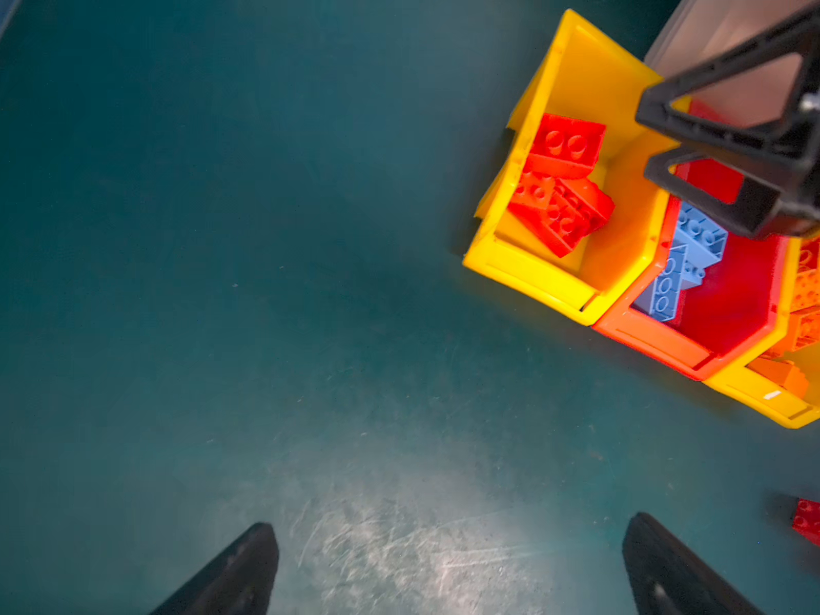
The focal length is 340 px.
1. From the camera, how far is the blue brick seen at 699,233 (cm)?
Looks like 30.3 cm.
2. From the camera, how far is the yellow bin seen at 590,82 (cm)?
Looks like 27.5 cm.
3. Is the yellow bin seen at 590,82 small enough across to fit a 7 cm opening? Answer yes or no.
No
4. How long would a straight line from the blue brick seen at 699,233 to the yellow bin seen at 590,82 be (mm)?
Estimated: 154 mm.
